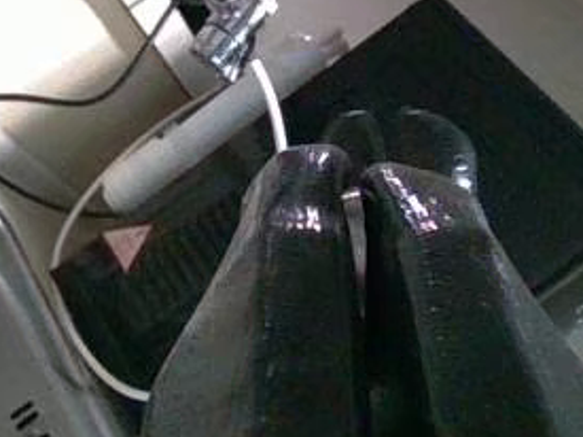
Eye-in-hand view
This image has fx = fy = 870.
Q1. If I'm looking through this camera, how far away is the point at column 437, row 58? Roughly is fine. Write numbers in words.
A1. seventy-seven centimetres

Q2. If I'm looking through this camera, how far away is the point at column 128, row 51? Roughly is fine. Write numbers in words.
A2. eighty centimetres

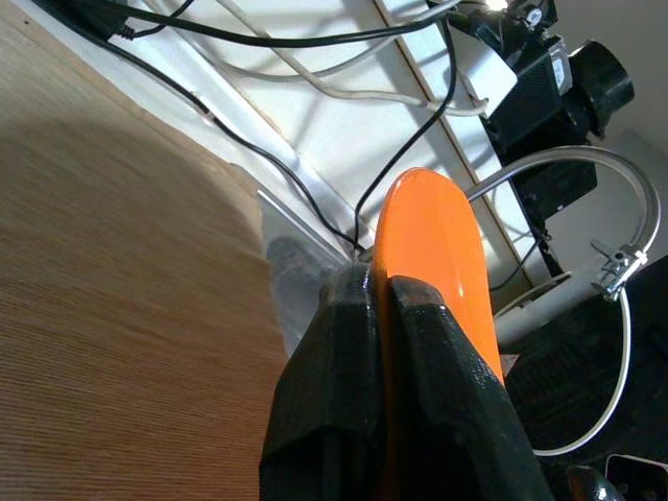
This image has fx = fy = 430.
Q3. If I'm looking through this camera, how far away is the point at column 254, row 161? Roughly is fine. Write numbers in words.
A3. forty-seven centimetres

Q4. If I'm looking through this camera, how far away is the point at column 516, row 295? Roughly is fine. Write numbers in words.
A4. eighty-one centimetres

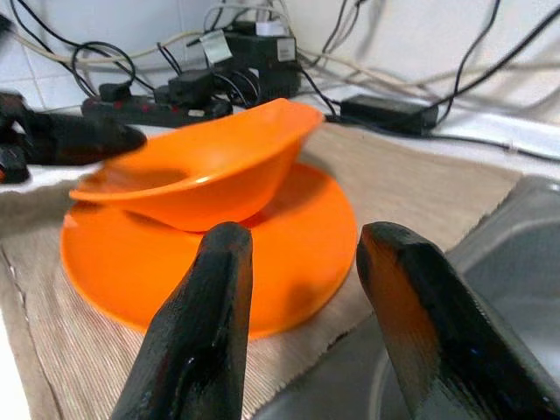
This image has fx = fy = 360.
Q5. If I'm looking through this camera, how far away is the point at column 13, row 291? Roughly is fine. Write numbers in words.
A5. twenty-two centimetres

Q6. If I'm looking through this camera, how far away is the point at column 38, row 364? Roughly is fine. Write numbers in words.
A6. eighteen centimetres

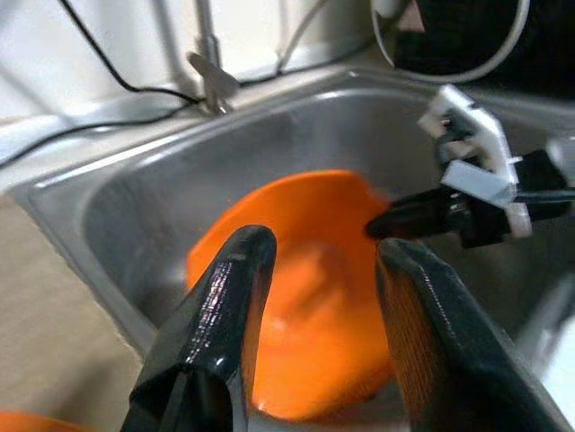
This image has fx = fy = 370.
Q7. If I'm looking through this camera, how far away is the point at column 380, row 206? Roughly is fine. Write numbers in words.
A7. thirty-two centimetres

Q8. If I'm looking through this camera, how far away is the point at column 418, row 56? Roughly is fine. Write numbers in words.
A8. fifty-six centimetres

